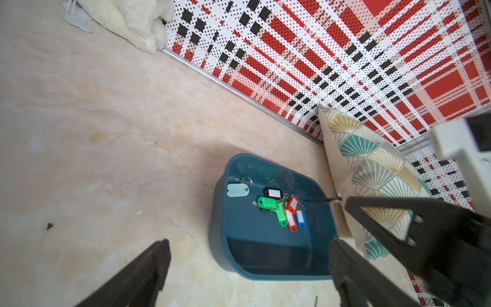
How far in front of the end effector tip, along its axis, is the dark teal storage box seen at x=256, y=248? Still 12.7 cm.
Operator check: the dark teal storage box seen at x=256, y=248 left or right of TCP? Right, no doubt.
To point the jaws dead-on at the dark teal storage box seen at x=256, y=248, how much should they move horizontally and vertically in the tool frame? It's 1.4 cm right and 17.8 cm down.
